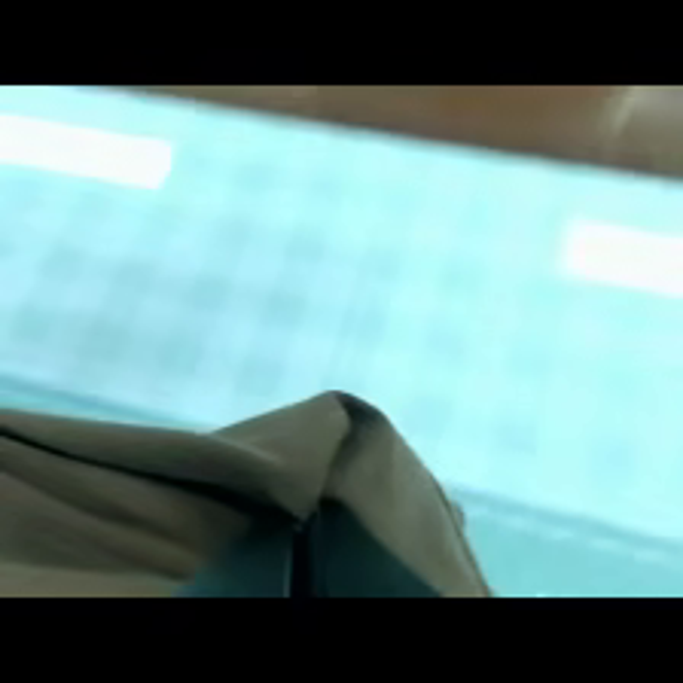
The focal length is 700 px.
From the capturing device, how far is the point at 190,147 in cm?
72.8

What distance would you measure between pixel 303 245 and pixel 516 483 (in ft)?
0.98

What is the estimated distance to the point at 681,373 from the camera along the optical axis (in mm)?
602

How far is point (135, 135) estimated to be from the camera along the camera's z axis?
73.7 centimetres

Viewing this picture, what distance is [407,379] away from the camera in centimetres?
62.2

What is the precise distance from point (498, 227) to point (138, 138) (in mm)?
381

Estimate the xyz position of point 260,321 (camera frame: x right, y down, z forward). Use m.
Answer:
(-0.034, -0.054, 0.658)

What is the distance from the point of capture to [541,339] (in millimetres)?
626

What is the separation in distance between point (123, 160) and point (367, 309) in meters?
0.30

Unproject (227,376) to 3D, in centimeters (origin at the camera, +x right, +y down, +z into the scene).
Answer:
(-6.3, -0.3, 63.8)

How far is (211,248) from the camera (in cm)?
68.9

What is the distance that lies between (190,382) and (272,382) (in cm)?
7.6

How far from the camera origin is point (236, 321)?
65.8cm

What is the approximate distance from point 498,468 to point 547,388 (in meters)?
0.09

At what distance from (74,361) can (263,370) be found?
0.18 metres

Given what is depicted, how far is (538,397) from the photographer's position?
60.4 cm

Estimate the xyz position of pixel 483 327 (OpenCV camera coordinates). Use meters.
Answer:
(0.170, -0.047, 0.636)

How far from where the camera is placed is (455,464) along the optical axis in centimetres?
58.6
